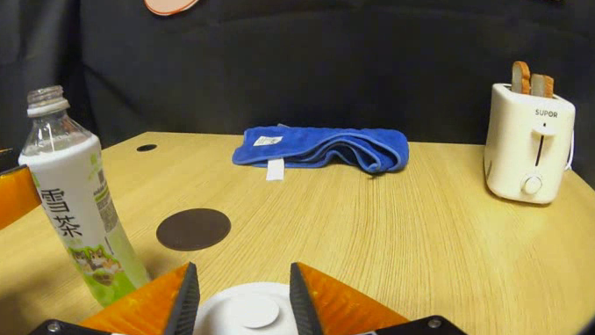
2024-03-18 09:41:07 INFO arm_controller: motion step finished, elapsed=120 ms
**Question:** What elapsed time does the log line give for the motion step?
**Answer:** The log line gives an elapsed time of 120 ms.

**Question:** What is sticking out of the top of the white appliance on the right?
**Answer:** Slices of bread are sticking out of the top of the white toaster.

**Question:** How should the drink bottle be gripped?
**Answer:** Gently around the middle, kept upright

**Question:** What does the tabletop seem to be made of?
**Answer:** Wood or wood-look laminate

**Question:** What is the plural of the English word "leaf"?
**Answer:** The plural of "leaf" is "leaves".

**Question:** Find the real distance, not the image one, between the point at (174, 233) and the bottle near (75, 200).
**Answer:** Approx. 0.201 metres.

